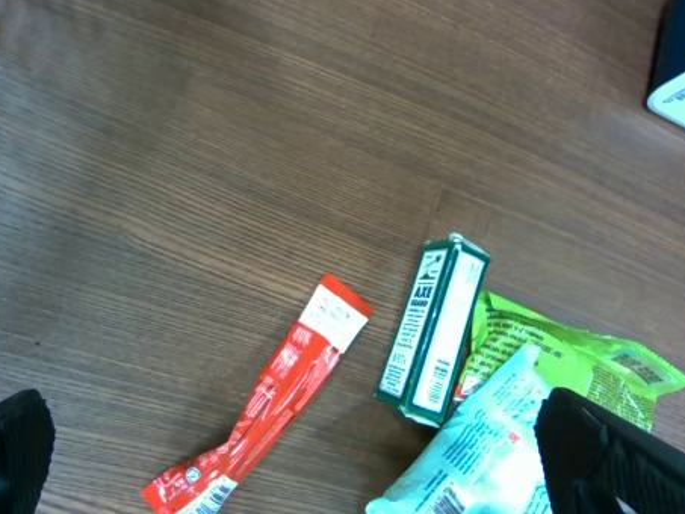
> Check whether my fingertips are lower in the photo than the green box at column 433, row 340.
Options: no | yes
yes
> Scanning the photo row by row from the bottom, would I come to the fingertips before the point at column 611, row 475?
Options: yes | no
no
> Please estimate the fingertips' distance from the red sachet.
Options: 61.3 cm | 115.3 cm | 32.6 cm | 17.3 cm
17.3 cm
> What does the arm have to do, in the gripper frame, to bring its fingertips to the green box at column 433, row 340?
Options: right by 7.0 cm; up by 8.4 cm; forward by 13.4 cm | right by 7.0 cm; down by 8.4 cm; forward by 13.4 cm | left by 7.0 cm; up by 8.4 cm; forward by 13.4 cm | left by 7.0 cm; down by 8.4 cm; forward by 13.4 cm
right by 7.0 cm; down by 8.4 cm; forward by 13.4 cm
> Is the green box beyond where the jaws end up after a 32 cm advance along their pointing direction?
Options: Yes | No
No
